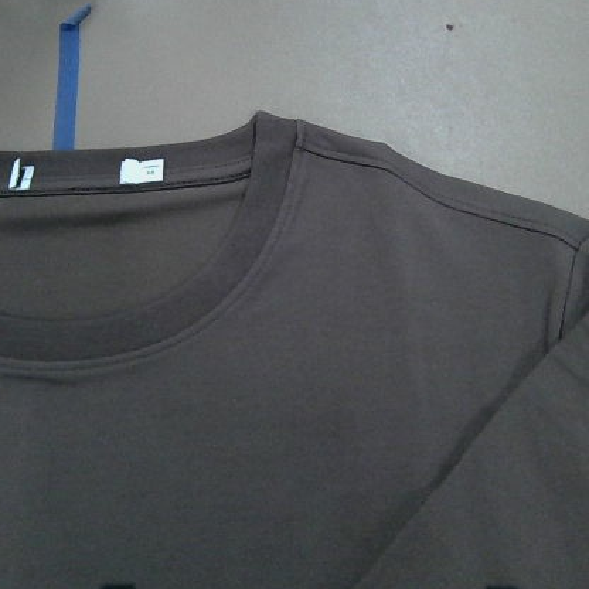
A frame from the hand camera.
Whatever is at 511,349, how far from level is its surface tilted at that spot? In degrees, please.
0°

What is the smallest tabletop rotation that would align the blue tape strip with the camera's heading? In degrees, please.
2°

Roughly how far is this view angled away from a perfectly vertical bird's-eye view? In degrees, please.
15°

